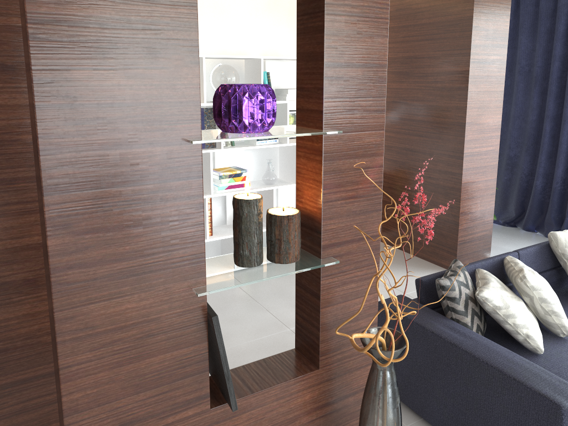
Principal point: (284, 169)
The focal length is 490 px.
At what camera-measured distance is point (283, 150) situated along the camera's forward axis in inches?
172

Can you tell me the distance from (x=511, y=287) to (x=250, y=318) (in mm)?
1697

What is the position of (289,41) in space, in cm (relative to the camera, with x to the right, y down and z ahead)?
(5, -113, 434)

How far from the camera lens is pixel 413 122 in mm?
4464

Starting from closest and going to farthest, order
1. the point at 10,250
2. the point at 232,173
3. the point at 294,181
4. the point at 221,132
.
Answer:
the point at 221,132
the point at 10,250
the point at 232,173
the point at 294,181

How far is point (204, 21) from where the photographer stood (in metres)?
3.92

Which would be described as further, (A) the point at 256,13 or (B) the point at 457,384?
(A) the point at 256,13

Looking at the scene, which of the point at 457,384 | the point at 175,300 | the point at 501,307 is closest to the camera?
the point at 175,300

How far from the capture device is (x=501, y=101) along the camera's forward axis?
4156mm

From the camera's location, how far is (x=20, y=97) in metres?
1.84

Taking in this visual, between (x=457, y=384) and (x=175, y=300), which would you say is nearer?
(x=175, y=300)

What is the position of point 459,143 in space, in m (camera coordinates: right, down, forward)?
(1.45, -0.21, 4.05)

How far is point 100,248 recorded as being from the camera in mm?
848

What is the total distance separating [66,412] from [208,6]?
3.52 metres

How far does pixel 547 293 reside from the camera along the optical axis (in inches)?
102

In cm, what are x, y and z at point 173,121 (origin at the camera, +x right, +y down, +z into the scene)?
(-20, -9, 88)

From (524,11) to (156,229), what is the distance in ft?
17.6

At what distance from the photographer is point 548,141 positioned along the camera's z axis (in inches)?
199

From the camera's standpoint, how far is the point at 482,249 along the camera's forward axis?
14.3ft

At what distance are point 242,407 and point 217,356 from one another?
0.49 ft

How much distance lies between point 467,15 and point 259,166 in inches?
83.1

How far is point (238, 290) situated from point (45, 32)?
333 centimetres

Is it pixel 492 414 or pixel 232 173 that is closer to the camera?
pixel 492 414
